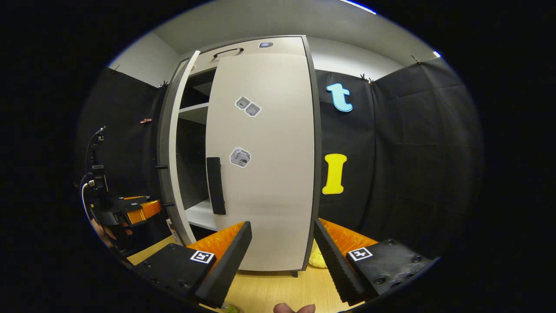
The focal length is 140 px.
> The spot at <211, 248> — depth (centimetres)?
Maybe 7.9 centimeters.
> distance from camera to the spot at <236, 106> (centimetres)?
31.1 centimeters or so.
> Say the depth of the spot at <355, 116>. (Unit: centimetres)
That's 87.8 centimeters.
